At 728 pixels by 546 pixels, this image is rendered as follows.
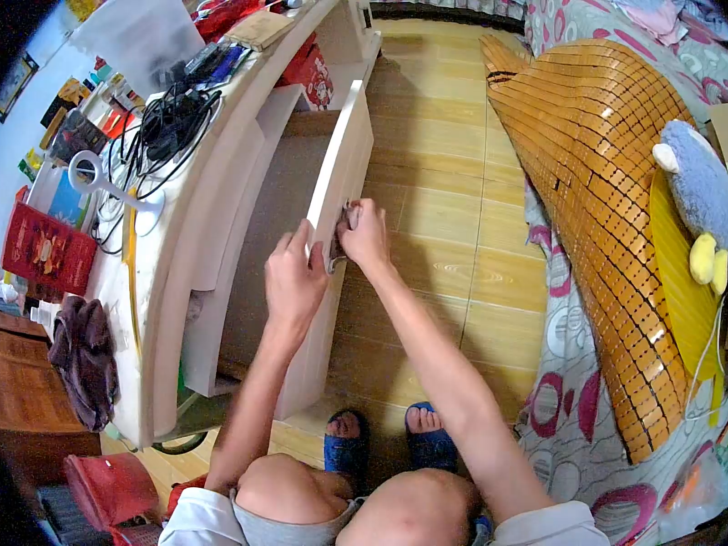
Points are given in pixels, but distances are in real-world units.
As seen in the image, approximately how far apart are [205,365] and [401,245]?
0.508 m

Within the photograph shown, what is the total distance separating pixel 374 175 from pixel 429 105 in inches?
13.13

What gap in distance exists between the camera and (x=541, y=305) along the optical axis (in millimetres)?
546

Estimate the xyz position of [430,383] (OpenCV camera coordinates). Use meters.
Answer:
(0.078, 0.132, 0.310)

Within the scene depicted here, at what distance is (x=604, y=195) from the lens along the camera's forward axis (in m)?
0.262

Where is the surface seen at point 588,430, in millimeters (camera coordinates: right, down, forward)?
(290, 208, 233)

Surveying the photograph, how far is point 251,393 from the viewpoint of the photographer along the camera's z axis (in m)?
0.284

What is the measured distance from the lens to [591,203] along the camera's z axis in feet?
0.952

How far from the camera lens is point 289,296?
12.27 inches

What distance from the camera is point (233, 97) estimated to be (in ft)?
0.876

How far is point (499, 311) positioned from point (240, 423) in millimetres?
552

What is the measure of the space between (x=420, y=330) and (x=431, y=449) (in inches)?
15.10

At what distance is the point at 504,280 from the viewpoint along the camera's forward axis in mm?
585

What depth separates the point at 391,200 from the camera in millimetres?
722

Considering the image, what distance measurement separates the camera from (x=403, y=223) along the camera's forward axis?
69.9 cm

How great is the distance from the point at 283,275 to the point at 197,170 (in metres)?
0.158

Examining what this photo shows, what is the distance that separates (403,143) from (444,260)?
1.238 feet

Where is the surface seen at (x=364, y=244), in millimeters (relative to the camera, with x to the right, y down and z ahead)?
(1, -44, 422)
